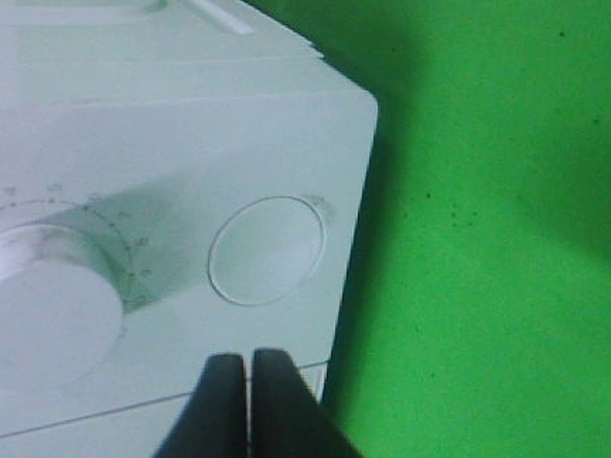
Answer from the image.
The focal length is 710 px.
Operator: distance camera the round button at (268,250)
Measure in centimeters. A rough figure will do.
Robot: 19 centimeters
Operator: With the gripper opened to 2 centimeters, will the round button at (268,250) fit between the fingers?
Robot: nope
